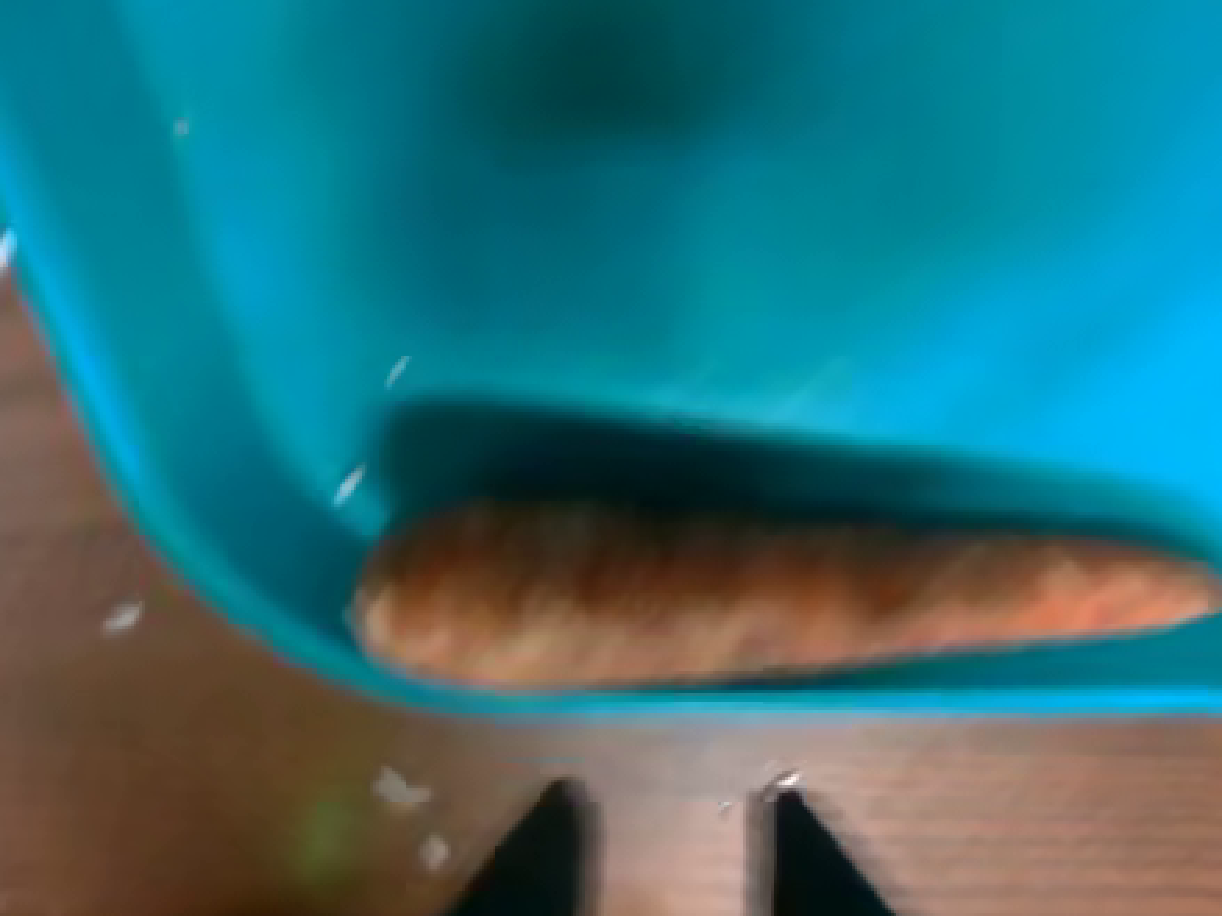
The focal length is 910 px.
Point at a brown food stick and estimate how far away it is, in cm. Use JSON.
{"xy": [521, 597], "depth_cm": 11.7}
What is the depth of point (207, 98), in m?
0.107
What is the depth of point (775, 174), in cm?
10.9
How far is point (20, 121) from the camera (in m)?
0.098
